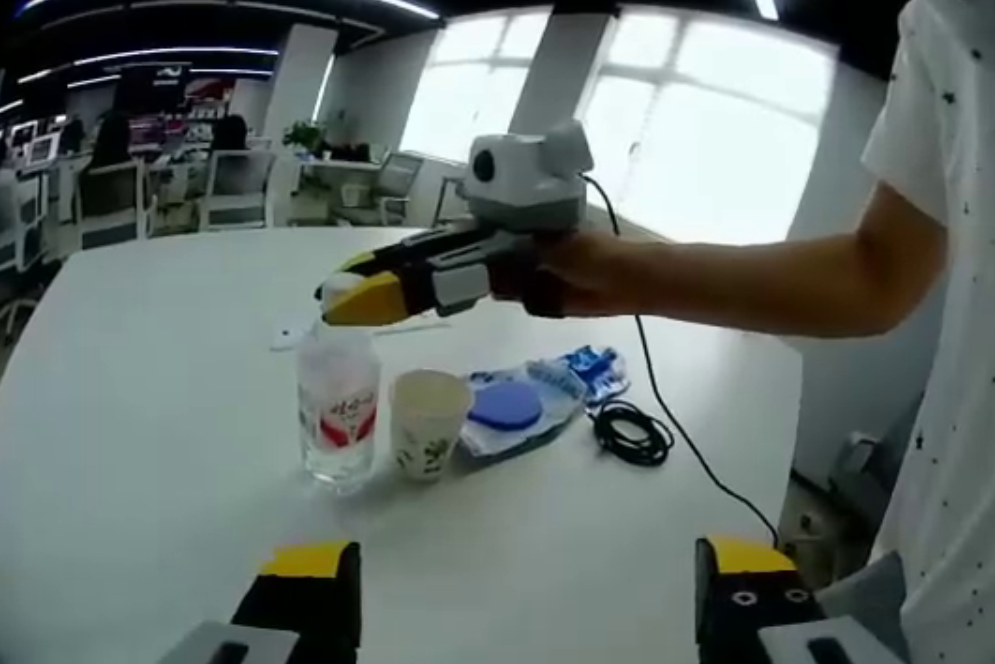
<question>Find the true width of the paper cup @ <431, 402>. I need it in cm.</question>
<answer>~5.5 cm</answer>
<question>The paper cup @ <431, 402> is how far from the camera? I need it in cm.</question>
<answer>~32.0 cm</answer>
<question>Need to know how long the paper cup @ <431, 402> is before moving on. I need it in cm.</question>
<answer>~9.0 cm</answer>
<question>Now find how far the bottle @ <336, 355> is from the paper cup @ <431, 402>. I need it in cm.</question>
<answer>~10.5 cm</answer>
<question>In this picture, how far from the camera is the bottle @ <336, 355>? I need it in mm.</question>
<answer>~231 mm</answer>
